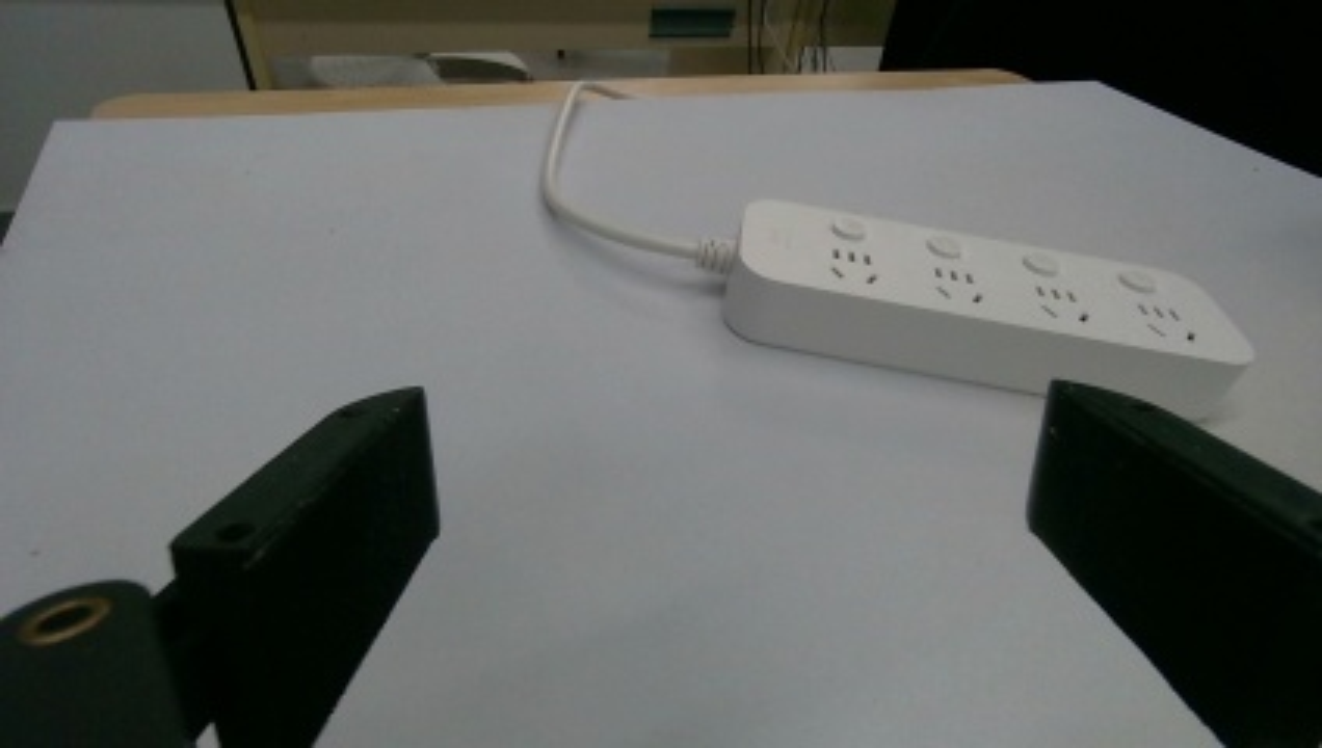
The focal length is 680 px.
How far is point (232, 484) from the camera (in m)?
0.197
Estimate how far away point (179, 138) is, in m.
0.356
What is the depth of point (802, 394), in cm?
25.5
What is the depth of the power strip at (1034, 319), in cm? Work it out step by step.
True size ≈ 19.8 cm
Endpoints: (733, 265), (1252, 359)
Size in the image = √((1252 - 733)² + (359 - 265)²) = 527 px
Distance from the camera = focal length · true size / size in the image = 680 · 19.8 / 527 = 25.5 cm
